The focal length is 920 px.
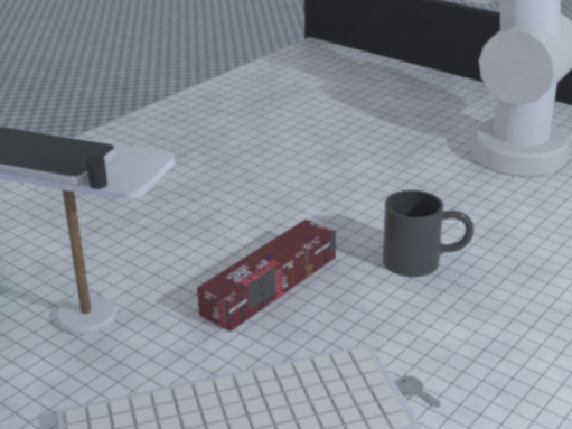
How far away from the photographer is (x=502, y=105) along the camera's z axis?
1.219 meters

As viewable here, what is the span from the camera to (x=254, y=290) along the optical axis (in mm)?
951

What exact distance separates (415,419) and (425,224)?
25.2 centimetres

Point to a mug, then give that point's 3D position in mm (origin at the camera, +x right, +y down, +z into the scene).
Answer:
(418, 235), at (144, 23, 993)

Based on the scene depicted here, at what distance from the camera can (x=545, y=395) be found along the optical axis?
33.32 inches

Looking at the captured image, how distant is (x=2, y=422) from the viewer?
83.7 centimetres

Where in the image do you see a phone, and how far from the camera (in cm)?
[28, 154], 86.7 cm

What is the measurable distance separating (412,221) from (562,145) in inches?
13.94

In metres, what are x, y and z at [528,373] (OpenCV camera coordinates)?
(0.234, 0.153, 0.874)

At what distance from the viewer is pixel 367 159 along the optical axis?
4.179 feet

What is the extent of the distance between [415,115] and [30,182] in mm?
713

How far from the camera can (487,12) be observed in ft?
4.798

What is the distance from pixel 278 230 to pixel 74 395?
345 mm

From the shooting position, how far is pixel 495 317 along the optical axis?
95.2 cm

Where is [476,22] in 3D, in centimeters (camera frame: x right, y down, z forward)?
(31.1, -31.3, 147.7)

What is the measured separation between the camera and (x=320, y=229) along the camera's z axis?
104.2cm

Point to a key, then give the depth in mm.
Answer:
[415,389], 855 mm
